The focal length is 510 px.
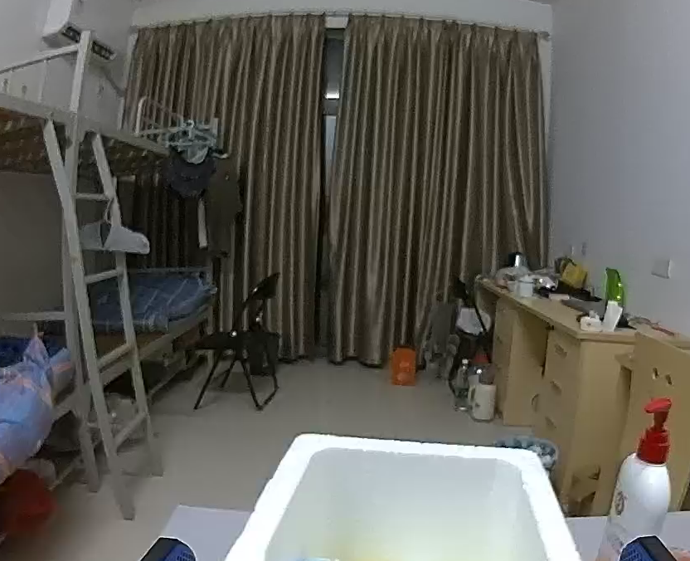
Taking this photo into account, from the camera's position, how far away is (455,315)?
134.37 inches

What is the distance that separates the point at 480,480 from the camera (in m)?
0.33

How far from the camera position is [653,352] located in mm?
1178

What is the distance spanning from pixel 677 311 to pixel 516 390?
40.60 inches

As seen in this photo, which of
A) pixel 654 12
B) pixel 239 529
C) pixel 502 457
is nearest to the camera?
pixel 502 457

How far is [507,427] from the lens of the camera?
2.68m

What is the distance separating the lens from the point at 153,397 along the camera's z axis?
9.971 ft

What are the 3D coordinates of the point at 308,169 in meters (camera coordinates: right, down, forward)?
(-0.283, -0.850, 3.840)

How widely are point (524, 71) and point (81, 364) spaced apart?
365.3 centimetres

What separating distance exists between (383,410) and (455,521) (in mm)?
2678

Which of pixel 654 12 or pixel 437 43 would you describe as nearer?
pixel 654 12

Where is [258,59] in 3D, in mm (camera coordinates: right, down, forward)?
(-711, -1776, 3763)

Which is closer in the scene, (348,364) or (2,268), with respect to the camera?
(2,268)

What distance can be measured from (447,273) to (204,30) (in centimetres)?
282.6

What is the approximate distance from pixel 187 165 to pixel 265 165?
104.9 centimetres

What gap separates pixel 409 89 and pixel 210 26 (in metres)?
1.71

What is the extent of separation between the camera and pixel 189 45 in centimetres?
378.3

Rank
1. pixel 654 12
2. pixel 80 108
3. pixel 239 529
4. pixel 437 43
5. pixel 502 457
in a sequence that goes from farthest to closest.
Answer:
pixel 437 43 > pixel 654 12 > pixel 80 108 > pixel 239 529 > pixel 502 457

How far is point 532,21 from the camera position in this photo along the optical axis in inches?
145.07

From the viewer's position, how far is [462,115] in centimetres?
375.3

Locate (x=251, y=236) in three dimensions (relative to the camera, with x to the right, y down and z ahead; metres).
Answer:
(-0.713, -0.354, 3.882)

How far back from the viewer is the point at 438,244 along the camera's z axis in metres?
3.83

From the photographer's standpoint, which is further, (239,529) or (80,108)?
(80,108)
